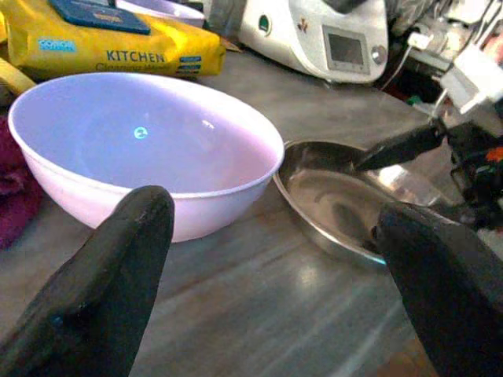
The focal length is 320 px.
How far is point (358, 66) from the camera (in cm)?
62.3
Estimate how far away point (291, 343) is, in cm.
16.2
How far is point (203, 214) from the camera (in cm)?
14.7
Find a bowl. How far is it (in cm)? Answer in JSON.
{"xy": [98, 137], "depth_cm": 21.2}
